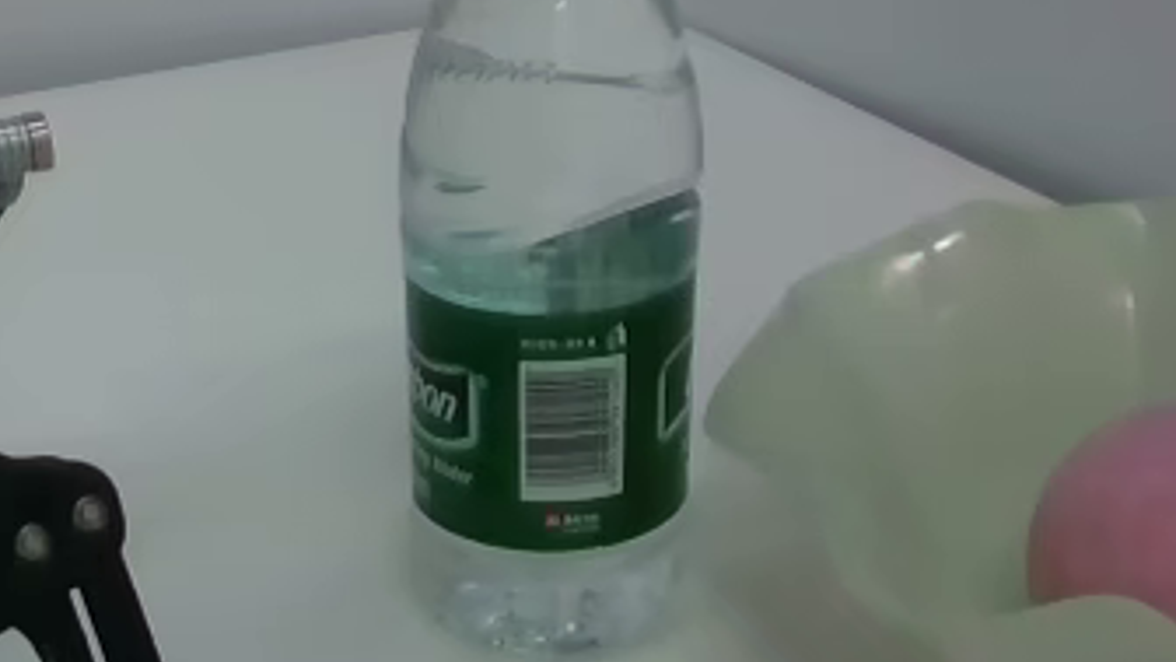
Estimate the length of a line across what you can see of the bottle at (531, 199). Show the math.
Actual size ≈ 5.8 cm
Opposite edges: (400, 199), (698, 199)
Size in the image = 698 − 400 = 298 px
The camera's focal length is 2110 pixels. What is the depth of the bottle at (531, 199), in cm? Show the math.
Distance from the camera = focal length × actual size ÷ size in the image = 2110 × 5.8 ÷ 298 = 41.1 cm
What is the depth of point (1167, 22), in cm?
61.4
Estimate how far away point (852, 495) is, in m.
0.441
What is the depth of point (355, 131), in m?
0.756
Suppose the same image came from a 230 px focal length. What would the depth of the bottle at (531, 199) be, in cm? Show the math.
Distance from the camera = focal length × actual size ÷ size in the image = 230 × 5.8 ÷ 298 = 4.5 cm
